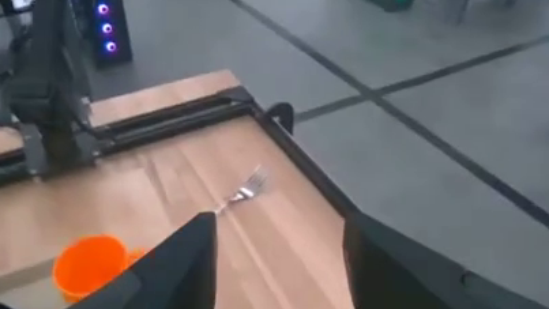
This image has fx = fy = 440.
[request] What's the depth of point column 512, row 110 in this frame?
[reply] 255.9 cm
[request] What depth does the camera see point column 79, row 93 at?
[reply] 73.1 cm
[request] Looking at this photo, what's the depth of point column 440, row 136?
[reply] 235.4 cm
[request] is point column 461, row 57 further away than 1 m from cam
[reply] Yes
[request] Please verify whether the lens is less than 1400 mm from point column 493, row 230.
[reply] No
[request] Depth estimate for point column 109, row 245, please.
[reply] 52.2 cm
